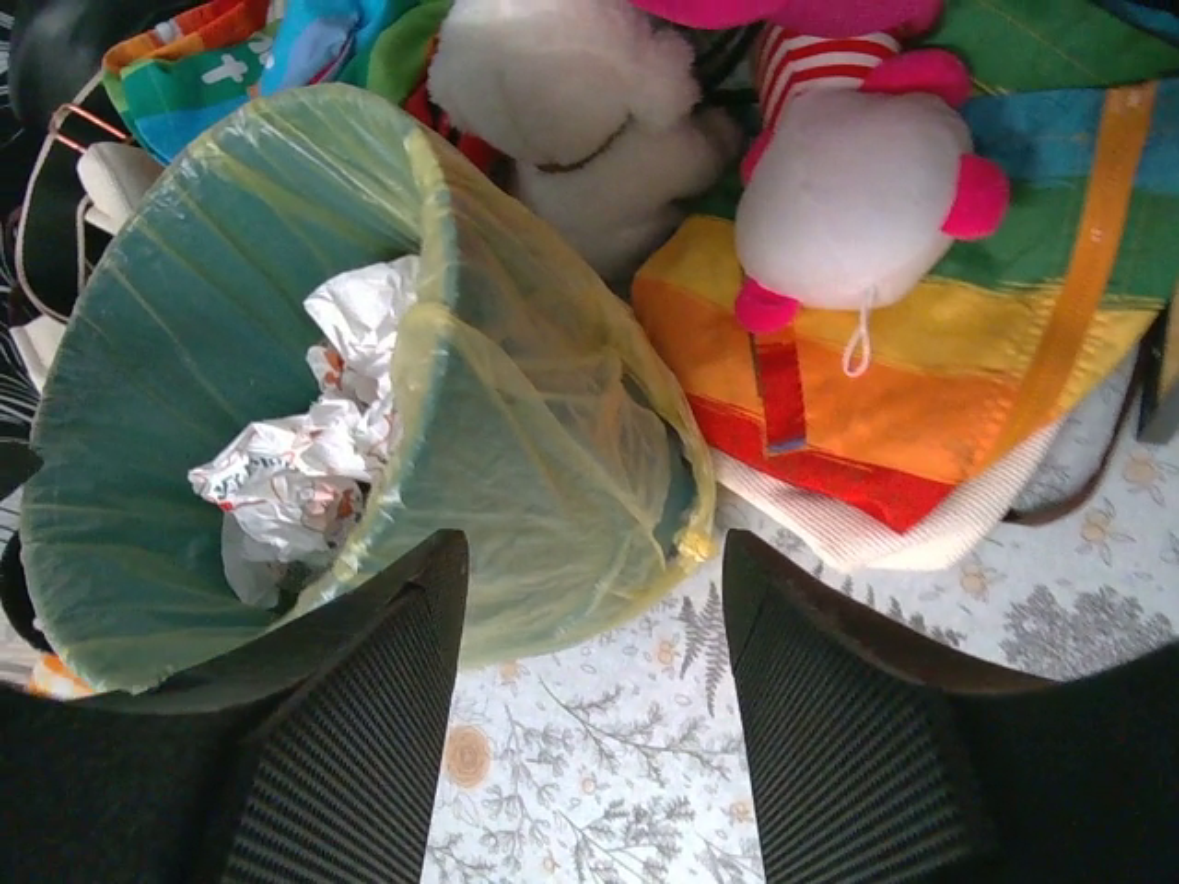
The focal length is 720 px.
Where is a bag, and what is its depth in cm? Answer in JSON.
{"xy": [535, 463], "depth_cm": 24.4}
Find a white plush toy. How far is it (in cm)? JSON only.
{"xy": [553, 93], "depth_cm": 36.3}
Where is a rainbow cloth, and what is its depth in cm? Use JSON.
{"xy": [958, 350], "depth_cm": 35.8}
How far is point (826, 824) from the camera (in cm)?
8.1
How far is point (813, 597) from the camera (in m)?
0.101
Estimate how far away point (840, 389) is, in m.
0.378
